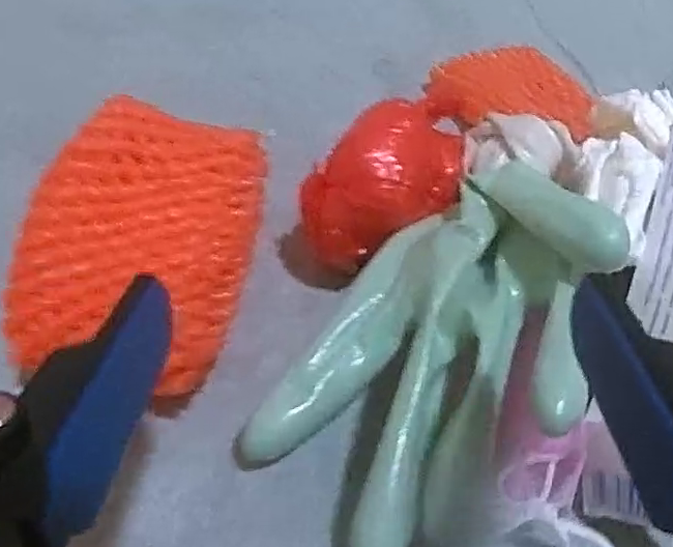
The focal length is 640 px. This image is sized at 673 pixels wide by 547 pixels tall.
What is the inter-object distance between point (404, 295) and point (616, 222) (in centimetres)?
6.2

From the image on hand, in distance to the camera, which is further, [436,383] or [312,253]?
[312,253]

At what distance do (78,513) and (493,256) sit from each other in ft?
0.44

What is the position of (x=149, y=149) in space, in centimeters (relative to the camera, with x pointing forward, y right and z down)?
(21.1, -6.5, -4.1)

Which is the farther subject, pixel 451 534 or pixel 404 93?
pixel 404 93

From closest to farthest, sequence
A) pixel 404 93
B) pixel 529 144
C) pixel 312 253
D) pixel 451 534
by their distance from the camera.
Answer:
pixel 451 534 → pixel 529 144 → pixel 312 253 → pixel 404 93

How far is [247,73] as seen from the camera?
30.5 centimetres

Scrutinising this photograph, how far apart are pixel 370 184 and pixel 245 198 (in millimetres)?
47

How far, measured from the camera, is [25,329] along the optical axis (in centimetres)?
17.7

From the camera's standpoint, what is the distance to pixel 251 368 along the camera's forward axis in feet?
0.67

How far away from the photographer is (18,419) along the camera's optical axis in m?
0.08

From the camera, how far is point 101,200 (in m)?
0.20

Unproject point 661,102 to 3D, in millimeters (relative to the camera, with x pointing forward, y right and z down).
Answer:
(213, 124, -60)

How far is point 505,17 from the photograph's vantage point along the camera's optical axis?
1.129ft

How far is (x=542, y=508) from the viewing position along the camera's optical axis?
0.15m

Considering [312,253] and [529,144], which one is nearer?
[529,144]

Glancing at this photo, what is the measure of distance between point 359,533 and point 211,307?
77 mm

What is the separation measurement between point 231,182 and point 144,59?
140 mm

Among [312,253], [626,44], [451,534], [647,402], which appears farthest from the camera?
[626,44]

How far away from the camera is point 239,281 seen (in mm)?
200

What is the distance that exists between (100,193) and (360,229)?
0.09 m

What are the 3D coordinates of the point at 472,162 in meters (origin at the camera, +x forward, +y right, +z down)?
(0.207, 0.045, -0.036)

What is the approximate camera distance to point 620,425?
92 millimetres
